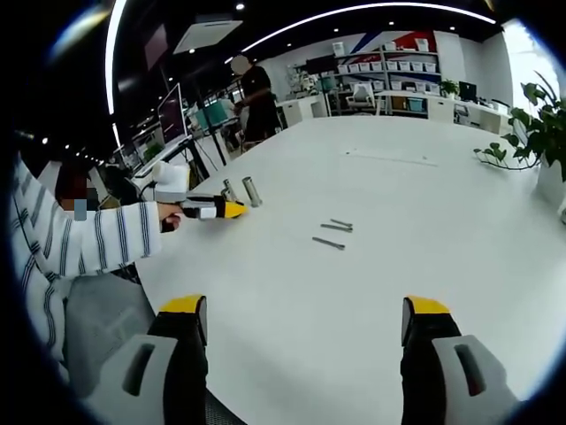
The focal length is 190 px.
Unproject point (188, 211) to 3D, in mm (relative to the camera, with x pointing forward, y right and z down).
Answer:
(303, -194, -10)

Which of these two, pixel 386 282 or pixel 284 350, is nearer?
pixel 284 350

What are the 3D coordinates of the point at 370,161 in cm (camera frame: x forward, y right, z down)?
(43.7, 19.2, -14.0)

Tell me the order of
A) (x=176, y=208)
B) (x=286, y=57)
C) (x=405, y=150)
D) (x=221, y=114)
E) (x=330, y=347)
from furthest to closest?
(x=286, y=57), (x=221, y=114), (x=405, y=150), (x=176, y=208), (x=330, y=347)

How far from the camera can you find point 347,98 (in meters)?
4.031

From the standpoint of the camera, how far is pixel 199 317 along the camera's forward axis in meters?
0.057

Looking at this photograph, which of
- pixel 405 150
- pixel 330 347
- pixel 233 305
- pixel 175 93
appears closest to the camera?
pixel 330 347

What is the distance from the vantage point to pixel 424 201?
0.278 meters

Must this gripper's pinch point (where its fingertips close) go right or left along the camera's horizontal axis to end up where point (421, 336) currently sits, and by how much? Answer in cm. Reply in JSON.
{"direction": "right", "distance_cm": 3.7}

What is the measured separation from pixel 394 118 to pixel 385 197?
2.445 feet

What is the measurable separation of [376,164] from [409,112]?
15.977 feet

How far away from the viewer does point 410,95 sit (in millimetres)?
2005

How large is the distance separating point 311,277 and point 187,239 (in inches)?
12.00

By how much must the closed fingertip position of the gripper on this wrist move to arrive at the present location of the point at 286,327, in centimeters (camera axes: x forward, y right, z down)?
(5.9, -1.4, 6.3)

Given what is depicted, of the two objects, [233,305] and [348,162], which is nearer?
[233,305]

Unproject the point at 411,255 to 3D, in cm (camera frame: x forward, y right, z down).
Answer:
(21.0, 15.5, 5.1)

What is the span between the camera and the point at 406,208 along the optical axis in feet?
0.914

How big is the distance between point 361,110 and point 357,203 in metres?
4.787

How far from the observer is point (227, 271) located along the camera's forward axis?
0.896ft

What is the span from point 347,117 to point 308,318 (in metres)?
1.045

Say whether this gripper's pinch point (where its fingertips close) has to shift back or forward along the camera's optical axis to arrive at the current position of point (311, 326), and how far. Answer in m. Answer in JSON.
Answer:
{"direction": "forward", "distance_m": 0.054}

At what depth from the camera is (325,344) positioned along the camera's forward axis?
0.159 meters

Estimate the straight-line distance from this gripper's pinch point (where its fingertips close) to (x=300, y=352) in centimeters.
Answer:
8.6

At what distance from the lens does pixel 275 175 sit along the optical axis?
50.2 centimetres

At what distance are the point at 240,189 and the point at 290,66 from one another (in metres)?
6.131

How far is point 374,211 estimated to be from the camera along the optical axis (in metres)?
0.296
